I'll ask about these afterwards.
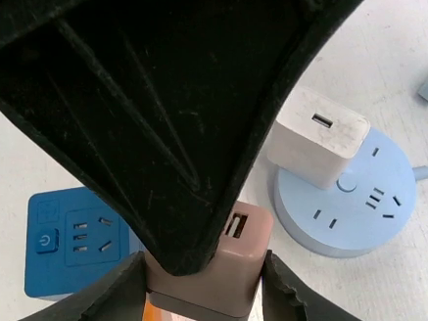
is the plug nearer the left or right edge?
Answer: right
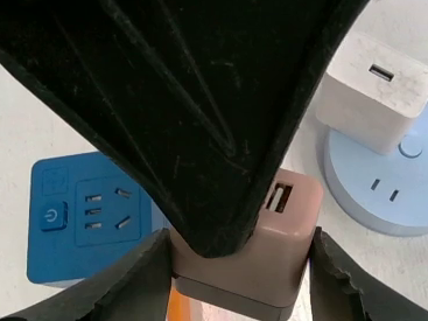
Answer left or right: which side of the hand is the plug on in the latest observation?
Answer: right
